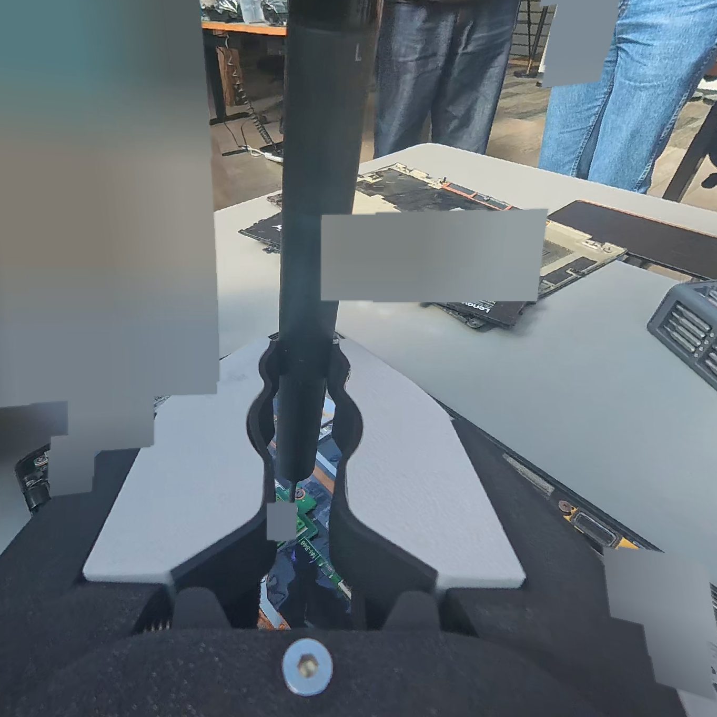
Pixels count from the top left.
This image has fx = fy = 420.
How far is the spot at (x=617, y=84) from where the picture was taken?
115.0 cm.
What's the distance from my viewpoint to the spot at (x=109, y=706)?
4.1 cm.
Does the spot at (x=322, y=558) sit beyond the 50 cm mark from the camera? Reply YES or NO.
NO.
What is the range offset of the spot at (x=240, y=63) behind the spot at (x=153, y=705)?
372.6 cm.
Please report the distance between the lens and the spot at (x=412, y=538).
6.9 cm.
